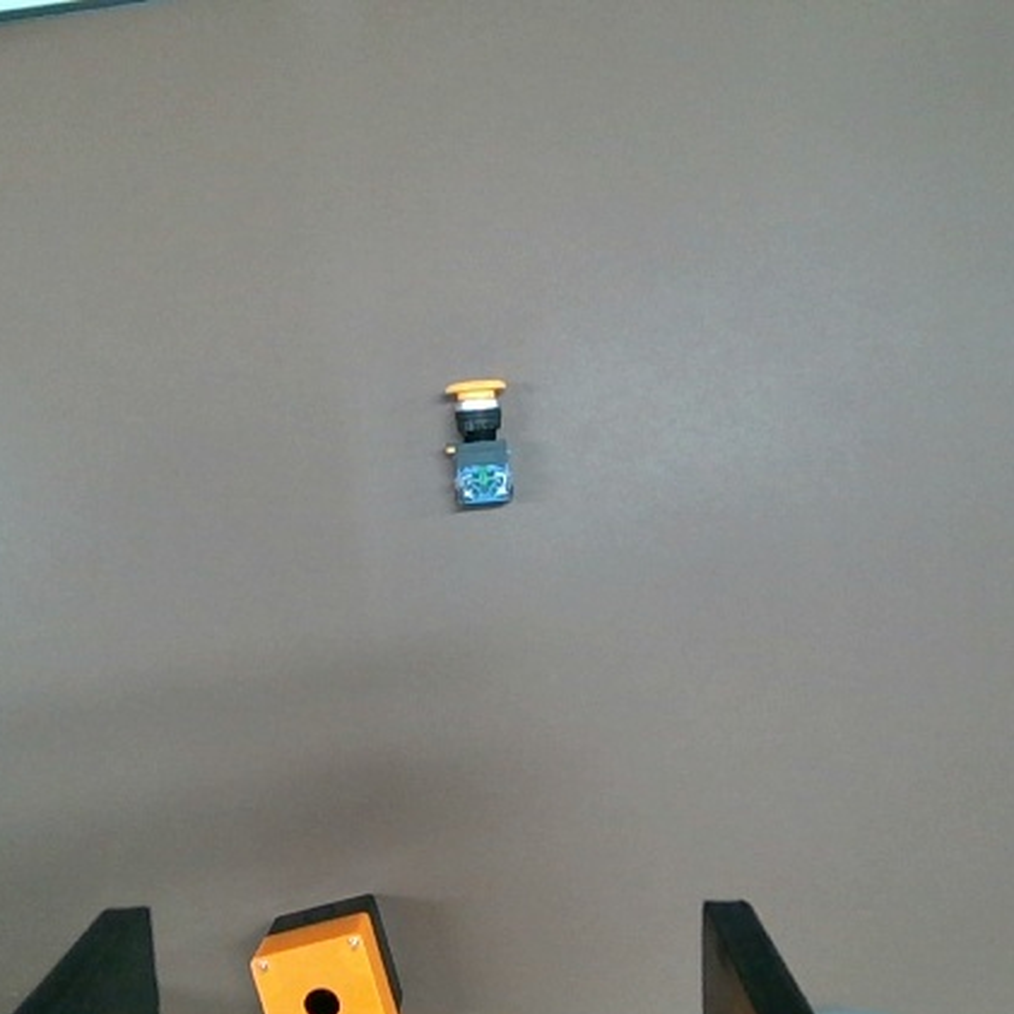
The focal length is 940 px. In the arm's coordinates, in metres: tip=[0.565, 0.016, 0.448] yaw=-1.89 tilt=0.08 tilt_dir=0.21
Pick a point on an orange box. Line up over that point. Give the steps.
Orange box: pixel (326, 981)
Going straight down, the gripper lands at: (494, 639)
Gap right in the picture ~ -0.104 m
Gap up in the picture ~ -0.202 m
Picture right, in the arm's axes = (cos(yaw), sin(yaw)) = (cos(-1.89), sin(-1.89)) = (-0.314, -0.949)
Picture up, in the arm's axes = (-sin(yaw), cos(yaw)) = (0.949, -0.314)
Move = gap right * picture right + gap up * picture up = -0.104 * (-0.314, -0.949) + (-0.202) * (0.949, -0.314) = (-0.159, 0.162) m
Goal = tip + move = (0.565, 0.016) + (-0.159, 0.162) = (0.406, 0.178) m
Length of the move = sqrt((-0.159)**2 + 0.162**2) = 0.227 m
Lined up already (within 0.02 m)? 0.227 >= 0.02, so no
